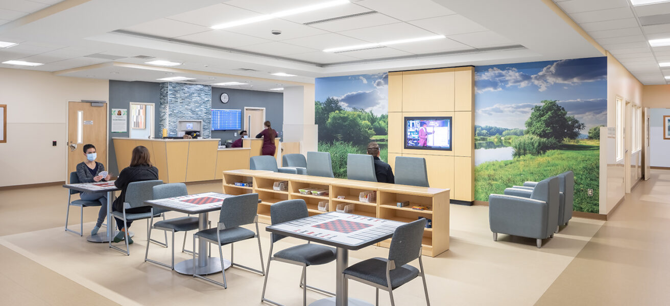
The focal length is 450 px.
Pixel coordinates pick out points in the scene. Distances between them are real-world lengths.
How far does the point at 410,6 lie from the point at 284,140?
7.79m

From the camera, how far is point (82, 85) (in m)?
11.2

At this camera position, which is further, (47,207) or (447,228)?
(47,207)

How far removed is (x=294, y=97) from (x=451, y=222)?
291 inches

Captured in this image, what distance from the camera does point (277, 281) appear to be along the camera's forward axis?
4.30 metres

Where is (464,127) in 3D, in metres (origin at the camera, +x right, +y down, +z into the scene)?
(2.42, -0.48, 8.40)

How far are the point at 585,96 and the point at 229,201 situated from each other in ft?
20.2

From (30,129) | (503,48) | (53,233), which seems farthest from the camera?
(30,129)

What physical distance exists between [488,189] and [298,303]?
560 centimetres

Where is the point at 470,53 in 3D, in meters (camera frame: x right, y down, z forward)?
(2.34, -1.72, 7.81)

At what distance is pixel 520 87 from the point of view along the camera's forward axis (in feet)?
26.2

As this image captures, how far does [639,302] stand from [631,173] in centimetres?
802

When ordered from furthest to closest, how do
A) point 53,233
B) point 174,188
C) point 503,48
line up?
point 503,48, point 53,233, point 174,188

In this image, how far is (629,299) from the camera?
13.0 ft

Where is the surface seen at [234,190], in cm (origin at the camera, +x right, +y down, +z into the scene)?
(-164, 61, 737)

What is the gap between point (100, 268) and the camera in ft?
15.4

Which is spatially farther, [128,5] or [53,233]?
[53,233]

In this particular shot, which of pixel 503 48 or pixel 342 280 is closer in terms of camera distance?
pixel 342 280

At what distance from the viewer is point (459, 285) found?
4.26 metres

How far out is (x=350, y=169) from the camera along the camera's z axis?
20.9 ft

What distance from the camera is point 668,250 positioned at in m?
5.59

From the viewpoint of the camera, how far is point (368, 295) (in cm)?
399

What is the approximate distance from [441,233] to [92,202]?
4.52m
